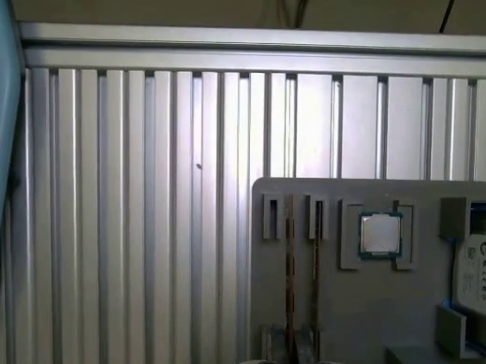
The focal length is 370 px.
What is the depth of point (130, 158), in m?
0.310
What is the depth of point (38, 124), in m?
0.306
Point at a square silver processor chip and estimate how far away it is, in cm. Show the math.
Pixel: (380, 227)
Opposite edges: (380, 213), (380, 255)
Size in pixels = 255 - 213 = 42 px
Physical size ≈ 3.5 cm
Depth = focal length * physical size / size in pixels = 370 * 3.5 / 42 = 30.8 cm
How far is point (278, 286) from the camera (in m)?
0.312
